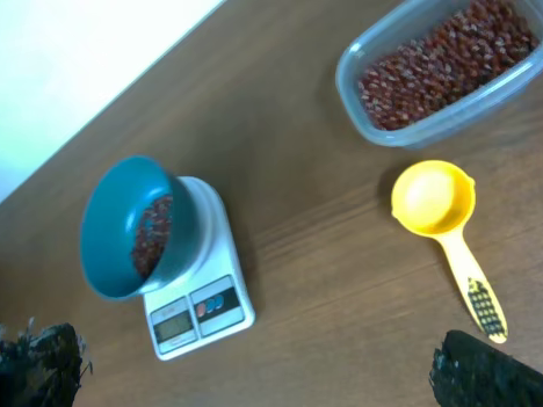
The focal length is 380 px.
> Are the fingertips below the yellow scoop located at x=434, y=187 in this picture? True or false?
True.
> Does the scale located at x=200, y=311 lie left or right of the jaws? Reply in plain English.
From the hand's current position, the scale located at x=200, y=311 is to the left.
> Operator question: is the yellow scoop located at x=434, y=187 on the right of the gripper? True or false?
true
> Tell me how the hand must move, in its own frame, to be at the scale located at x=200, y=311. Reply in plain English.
Using the gripper's own axes, the move from the fingertips to the scale located at x=200, y=311 is 0.076 meters left, 0.228 meters down and 0.286 meters forward.
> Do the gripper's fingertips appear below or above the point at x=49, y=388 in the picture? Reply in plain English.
The gripper's fingertips appear above the point at x=49, y=388 in the picture.
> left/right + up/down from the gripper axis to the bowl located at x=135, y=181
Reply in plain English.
To line the gripper up with the bowl located at x=135, y=181 in its own frame, it should move 0.167 meters left and 0.099 meters down.
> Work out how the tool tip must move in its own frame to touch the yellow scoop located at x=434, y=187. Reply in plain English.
Using the gripper's own axes, the move from the fingertips to the yellow scoop located at x=434, y=187 is 0.147 meters right, 0.048 meters down and 0.233 meters forward.
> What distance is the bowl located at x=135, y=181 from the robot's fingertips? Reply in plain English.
The Euclidean distance from the gripper fingertips to the bowl located at x=135, y=181 is 0.429 meters.
